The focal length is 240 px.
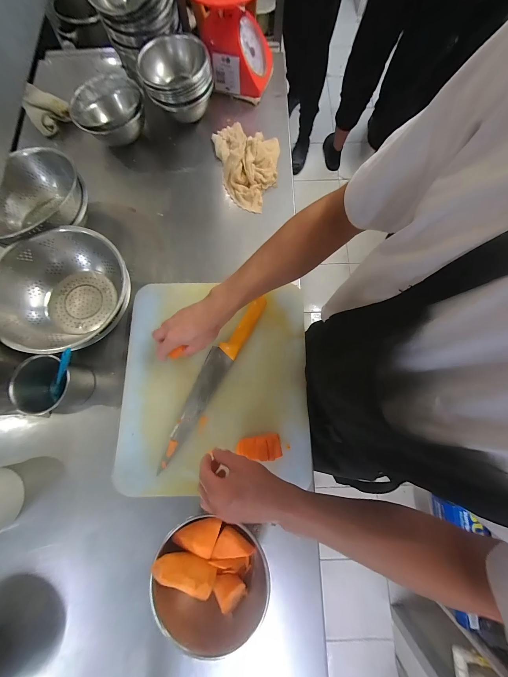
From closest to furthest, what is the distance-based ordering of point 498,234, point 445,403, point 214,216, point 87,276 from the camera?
point 498,234, point 445,403, point 87,276, point 214,216

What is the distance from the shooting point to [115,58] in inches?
27.83

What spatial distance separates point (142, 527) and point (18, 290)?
1.587 ft

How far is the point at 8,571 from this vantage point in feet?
1.41

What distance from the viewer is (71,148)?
2.121ft

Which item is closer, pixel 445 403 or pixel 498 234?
pixel 498 234

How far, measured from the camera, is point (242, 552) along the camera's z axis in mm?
377

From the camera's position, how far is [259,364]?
0.45 meters

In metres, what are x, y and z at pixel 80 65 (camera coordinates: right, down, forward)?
(-0.509, -0.800, 0.712)

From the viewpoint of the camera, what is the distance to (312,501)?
0.30 metres

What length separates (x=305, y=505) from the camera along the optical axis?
29.9 cm

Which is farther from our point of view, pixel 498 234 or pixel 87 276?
pixel 87 276

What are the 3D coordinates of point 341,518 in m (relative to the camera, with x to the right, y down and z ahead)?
(0.104, 0.214, 0.290)

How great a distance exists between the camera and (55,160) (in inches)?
19.76

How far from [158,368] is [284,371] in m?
0.25

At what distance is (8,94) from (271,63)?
1503 millimetres

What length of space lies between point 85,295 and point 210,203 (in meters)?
0.35

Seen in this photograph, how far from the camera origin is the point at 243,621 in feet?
1.18

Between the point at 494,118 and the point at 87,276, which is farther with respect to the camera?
the point at 87,276

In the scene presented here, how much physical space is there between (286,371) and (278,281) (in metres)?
0.17

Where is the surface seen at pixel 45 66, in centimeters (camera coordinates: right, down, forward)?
(-59.8, -78.0, 69.7)

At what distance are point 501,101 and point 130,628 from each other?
0.74m

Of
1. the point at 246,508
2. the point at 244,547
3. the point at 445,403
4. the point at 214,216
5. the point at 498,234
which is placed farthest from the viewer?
the point at 214,216
